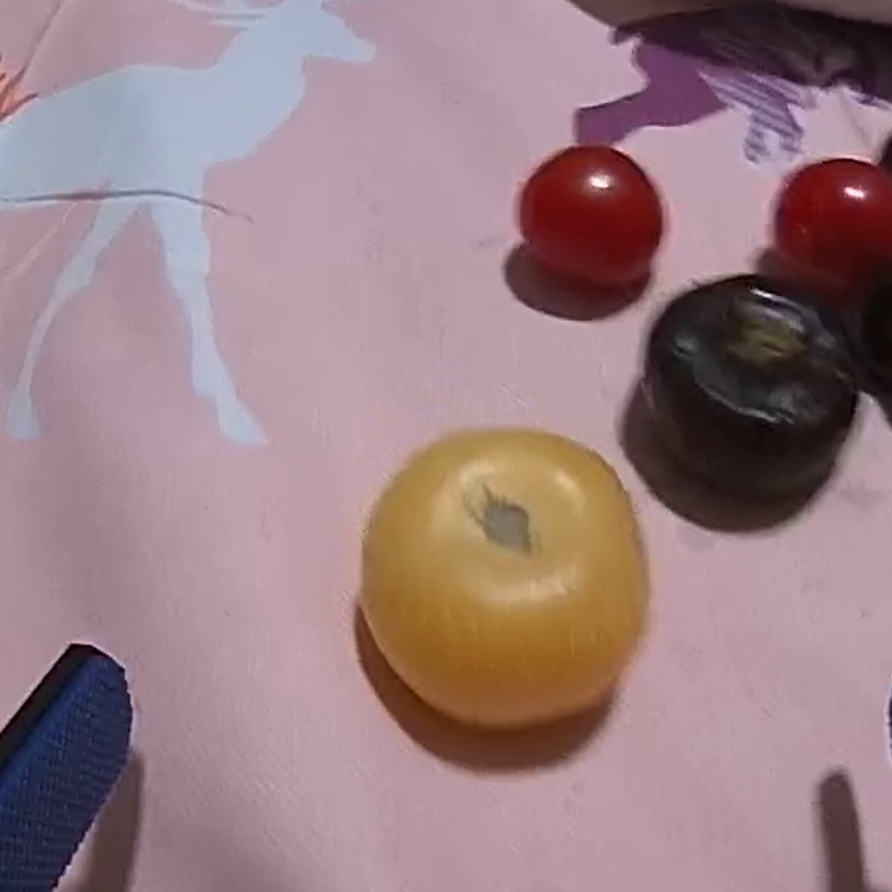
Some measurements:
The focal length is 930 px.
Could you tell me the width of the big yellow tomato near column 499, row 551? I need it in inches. About 1.6 in.
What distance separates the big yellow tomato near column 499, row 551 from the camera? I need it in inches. About 4.8 in.
